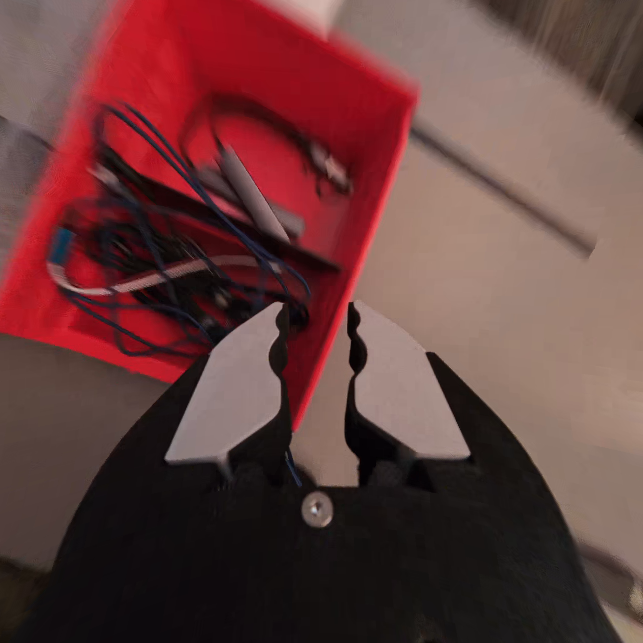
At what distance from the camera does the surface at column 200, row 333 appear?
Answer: It's about 0.273 m away.
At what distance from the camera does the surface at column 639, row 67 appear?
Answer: It's about 1.231 m away.
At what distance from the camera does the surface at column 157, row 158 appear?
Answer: It's about 0.256 m away.
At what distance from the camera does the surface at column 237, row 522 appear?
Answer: It's about 0.048 m away.
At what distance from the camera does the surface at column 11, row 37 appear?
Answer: It's about 0.254 m away.
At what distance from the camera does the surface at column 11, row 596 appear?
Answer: It's about 0.286 m away.
